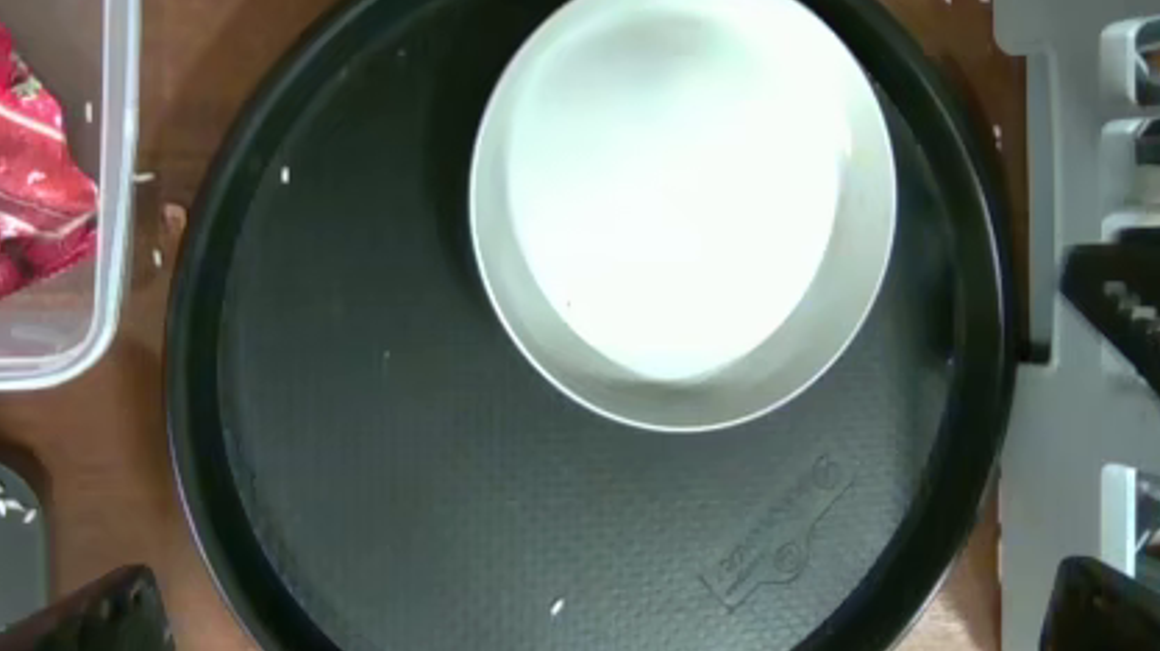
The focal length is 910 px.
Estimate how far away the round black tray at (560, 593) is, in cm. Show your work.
Actual span ~ 35.8 cm
Edge pixels: (168, 346), (1008, 346)
Span in pixels = 1008 - 168 = 840 px
Distance = focal length * actual span / span in pixels = 910 * 35.8 / 840 = 38.8 cm
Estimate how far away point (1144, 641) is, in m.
0.078
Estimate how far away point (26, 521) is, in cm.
31.0
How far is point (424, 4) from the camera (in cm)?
33.8
